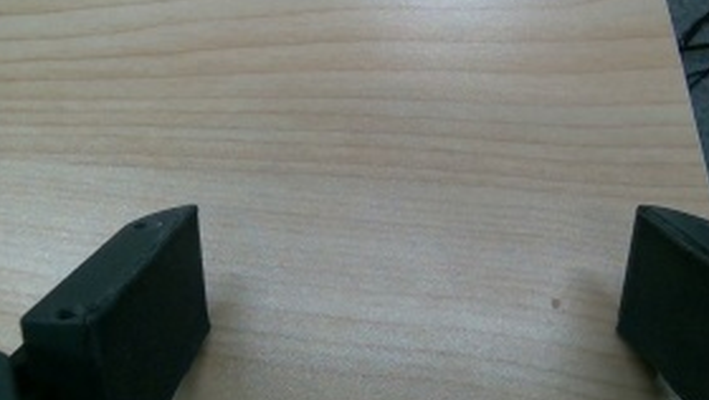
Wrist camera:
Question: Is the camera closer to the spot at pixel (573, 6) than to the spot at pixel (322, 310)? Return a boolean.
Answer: False

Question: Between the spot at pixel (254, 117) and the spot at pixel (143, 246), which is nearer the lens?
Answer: The spot at pixel (143, 246)

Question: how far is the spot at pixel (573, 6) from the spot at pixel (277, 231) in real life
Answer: 9.7 centimetres

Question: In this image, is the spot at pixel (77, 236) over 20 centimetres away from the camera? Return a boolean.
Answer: False

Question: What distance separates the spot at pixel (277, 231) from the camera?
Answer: 11.3 centimetres

